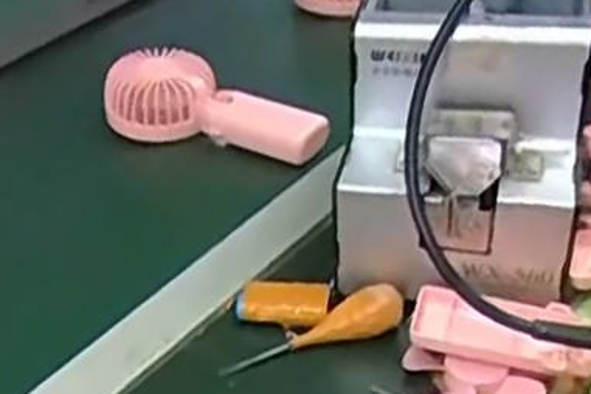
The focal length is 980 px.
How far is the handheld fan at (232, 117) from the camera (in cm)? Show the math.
Edge pixels: (103, 86), (328, 120)
Real size across the line of sight ≈ 17.6 cm
Size in the image = √((328 - 103)² + (120 - 86)²) = 228 px
Distance from the camera = focal length · real size / size in the image = 980 · 17.6 / 228 = 75.6 cm
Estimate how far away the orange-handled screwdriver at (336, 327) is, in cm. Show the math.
Edge pixels: (223, 376), (397, 289)
Real size across the line of sight ≈ 11.0 cm
Size in the image = √((397 - 223)² + (376 - 289)²) = 195 px
Distance from the camera = focal length · real size / size in the image = 980 · 11.0 / 195 = 55.3 cm
